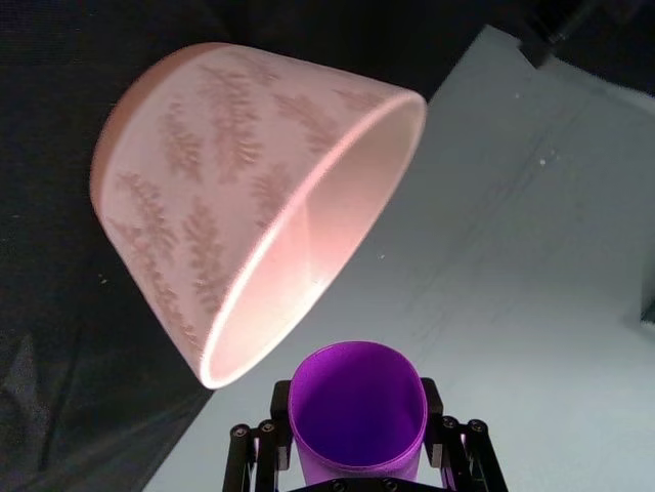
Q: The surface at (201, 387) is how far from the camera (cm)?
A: 43.1
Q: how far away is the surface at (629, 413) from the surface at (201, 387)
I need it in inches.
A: 27.8
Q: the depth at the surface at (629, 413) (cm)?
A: 67.8
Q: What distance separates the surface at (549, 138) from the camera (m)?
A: 0.756
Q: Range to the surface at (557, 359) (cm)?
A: 70.8
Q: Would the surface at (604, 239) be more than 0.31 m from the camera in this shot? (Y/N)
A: Y
